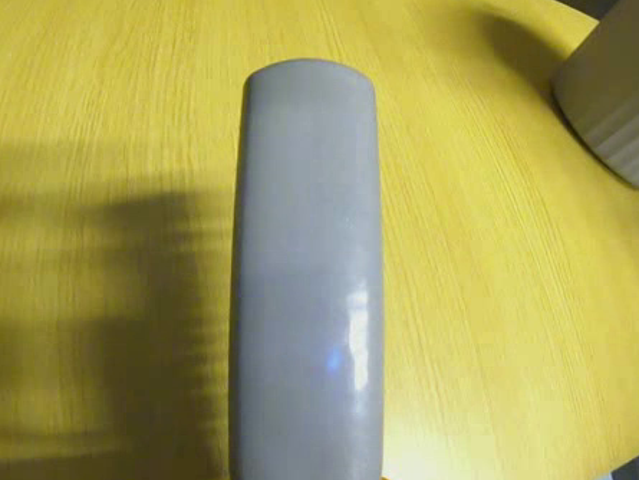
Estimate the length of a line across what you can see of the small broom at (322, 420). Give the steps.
Real size ≈ 3.2 cm
Edges: (231, 420), (382, 420)
Size in pixels = 382 − 231 = 151 px
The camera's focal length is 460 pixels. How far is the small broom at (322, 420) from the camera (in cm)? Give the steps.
Distance from the camera = focal length × real size / size in pixels = 460 × 3.2 / 151 = 9.7 cm
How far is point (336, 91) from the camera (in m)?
0.105
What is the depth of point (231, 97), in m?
0.255
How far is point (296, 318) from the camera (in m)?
0.093
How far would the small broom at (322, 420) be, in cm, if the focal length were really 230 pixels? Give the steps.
Distance from the camera = focal length × real size / size in pixels = 230 × 3.2 / 151 = 4.9 cm
